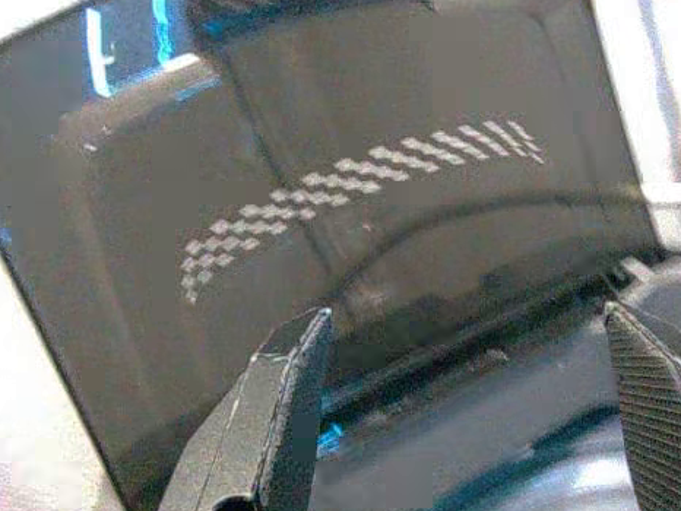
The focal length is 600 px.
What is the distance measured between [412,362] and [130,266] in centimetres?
19.7

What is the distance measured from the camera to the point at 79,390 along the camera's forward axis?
34.7 cm

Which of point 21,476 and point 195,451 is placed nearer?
point 195,451

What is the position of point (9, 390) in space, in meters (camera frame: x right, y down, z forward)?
(-0.270, 0.110, 0.500)

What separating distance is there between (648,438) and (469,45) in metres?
0.356

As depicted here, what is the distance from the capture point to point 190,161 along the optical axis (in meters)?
0.354

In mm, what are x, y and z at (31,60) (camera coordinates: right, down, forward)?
(-163, -104, 320)

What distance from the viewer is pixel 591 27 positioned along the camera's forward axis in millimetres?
422

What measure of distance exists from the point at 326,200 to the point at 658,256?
0.265 meters

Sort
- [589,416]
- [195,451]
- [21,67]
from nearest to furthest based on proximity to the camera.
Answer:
[195,451]
[21,67]
[589,416]

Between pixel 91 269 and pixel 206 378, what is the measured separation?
0.095 m

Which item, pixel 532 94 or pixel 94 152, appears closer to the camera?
pixel 94 152

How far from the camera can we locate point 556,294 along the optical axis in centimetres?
42.8

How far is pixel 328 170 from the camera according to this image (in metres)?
0.382

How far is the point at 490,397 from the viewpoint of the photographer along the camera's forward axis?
1.321 feet

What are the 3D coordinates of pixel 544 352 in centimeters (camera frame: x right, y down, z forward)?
(14.7, 7.0, 41.4)

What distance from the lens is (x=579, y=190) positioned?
435mm

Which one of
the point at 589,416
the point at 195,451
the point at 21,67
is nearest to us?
the point at 195,451

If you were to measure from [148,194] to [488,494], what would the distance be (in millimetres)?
348

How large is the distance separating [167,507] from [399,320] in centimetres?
35.0

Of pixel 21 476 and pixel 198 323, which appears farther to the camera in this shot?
pixel 21 476

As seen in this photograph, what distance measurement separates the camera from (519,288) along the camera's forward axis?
1.422 ft

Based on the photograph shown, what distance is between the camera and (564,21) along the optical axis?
0.415m
